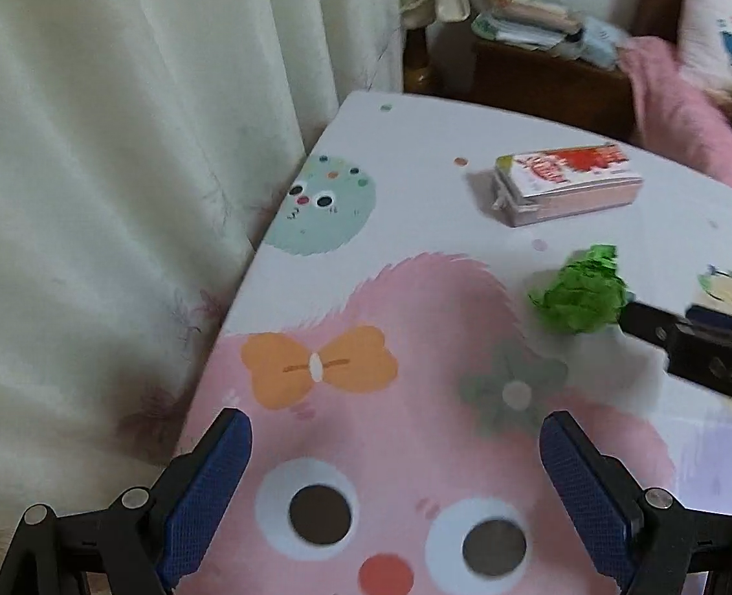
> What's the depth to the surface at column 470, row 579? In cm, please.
20.8 centimeters
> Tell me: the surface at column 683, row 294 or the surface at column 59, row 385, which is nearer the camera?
The surface at column 59, row 385
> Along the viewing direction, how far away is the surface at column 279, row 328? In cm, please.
31.2 centimeters
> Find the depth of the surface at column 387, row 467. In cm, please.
25.3 centimeters
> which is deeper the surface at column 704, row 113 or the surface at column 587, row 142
The surface at column 704, row 113
